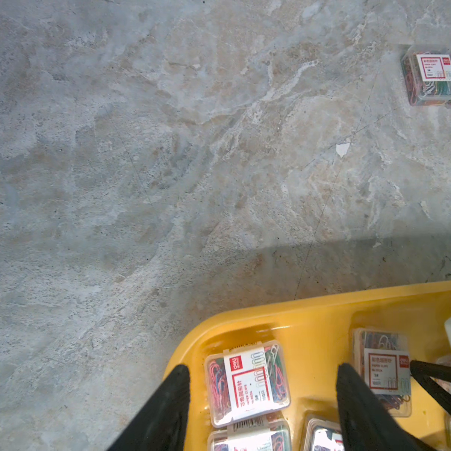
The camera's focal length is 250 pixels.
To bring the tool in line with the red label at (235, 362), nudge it left.
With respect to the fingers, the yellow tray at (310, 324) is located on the right.
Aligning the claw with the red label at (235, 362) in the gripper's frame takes 0.02 metres to the left and 0.10 metres down.
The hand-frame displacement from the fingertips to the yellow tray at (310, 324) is 0.05 metres to the right, 0.11 metres down and 0.12 metres forward.
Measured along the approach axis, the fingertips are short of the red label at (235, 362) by 0.08 metres.
